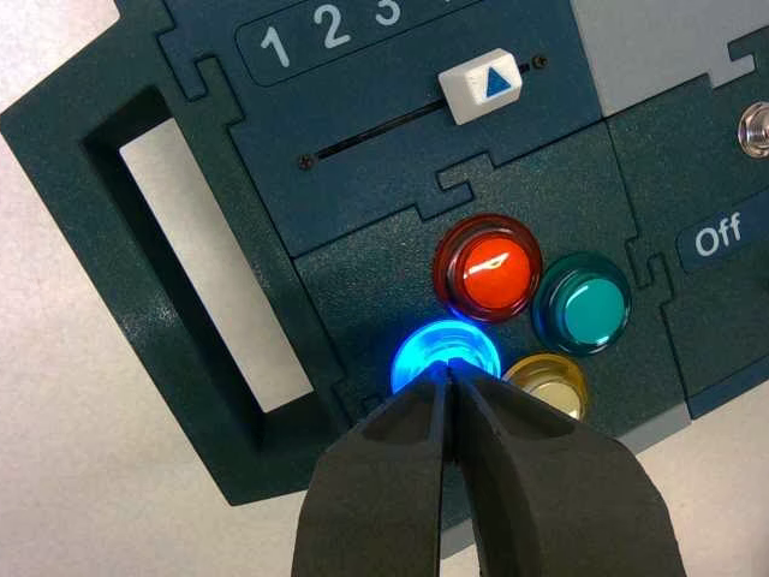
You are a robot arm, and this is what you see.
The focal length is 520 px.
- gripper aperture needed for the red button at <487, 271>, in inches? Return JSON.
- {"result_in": 1.2}
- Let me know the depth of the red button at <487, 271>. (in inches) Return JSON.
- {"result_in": 5.7}
